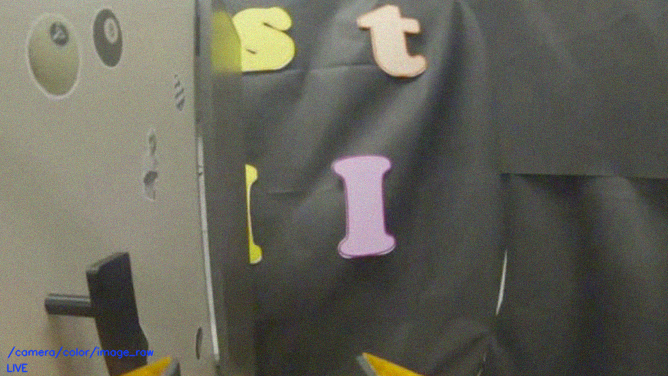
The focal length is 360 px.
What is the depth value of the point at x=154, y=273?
26.9 centimetres

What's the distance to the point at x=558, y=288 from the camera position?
74.7 centimetres

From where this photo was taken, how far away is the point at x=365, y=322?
99.3 centimetres

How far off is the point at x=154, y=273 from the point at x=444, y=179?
86.9 centimetres

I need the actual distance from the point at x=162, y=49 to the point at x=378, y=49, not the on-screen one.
80.9 centimetres

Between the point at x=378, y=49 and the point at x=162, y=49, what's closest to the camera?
the point at x=162, y=49

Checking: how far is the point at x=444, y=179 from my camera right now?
99.3 centimetres

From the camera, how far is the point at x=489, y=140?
97.6 centimetres

